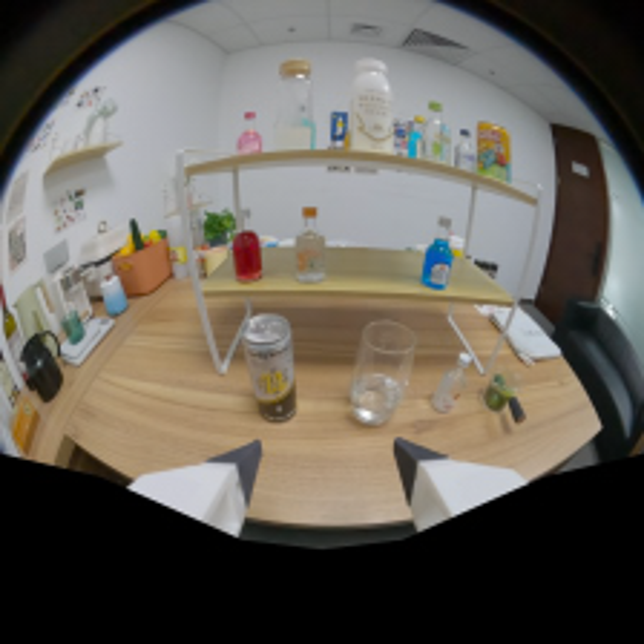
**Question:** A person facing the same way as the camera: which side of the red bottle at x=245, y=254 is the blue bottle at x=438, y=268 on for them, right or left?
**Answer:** right

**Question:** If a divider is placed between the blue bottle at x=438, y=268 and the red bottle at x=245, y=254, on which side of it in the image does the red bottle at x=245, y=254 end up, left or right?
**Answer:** left

